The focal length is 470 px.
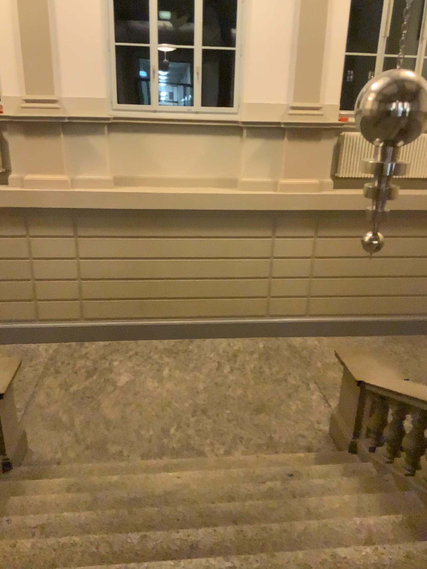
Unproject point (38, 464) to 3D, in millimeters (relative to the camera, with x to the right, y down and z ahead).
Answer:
(-1535, 1636, 4129)

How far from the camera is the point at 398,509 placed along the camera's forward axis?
3.19m

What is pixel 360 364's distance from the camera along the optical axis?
14.3 ft

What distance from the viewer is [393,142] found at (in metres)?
3.80

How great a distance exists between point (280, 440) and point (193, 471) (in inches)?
46.4

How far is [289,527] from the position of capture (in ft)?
9.53

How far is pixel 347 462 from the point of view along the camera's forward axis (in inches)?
162

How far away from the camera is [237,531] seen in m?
2.88

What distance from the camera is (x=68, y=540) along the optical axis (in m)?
2.83

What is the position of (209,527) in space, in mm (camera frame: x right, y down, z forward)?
(-22, 1564, 2959)

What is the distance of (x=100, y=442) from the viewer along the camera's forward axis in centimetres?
470

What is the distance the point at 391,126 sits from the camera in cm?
364

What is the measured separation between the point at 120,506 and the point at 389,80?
3680 mm

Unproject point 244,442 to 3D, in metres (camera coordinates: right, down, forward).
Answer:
(0.32, 1.64, 4.69)
